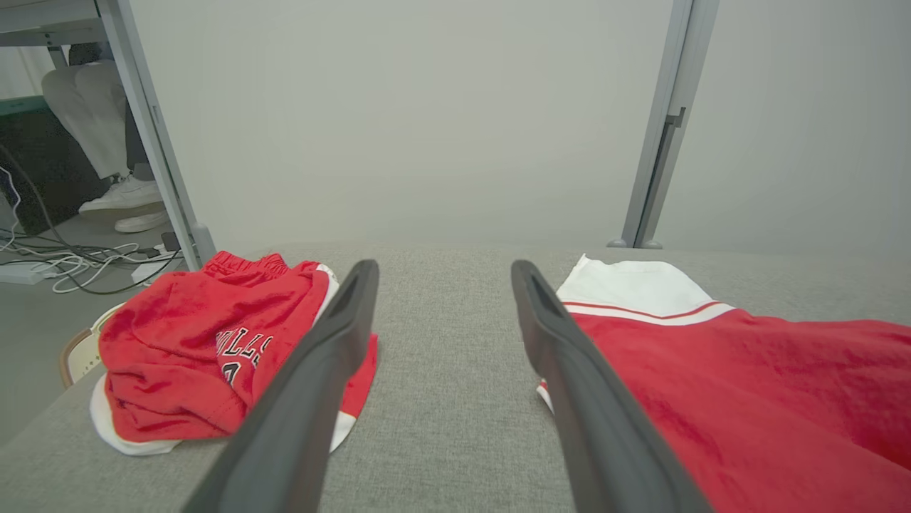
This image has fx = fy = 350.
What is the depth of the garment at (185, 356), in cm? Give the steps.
Actual size ≈ 17.7 cm
Opposite edges: (118, 450), (253, 262)
Size in pixels = sqrt((253 - 118)^2 + (450 - 262)^2) = 231 px
Depth = focal length * actual size / size in pixels = 350 * 17.7 / 231 = 26.8 cm
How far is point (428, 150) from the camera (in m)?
0.684
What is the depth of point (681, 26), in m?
0.551
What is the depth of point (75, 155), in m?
1.431
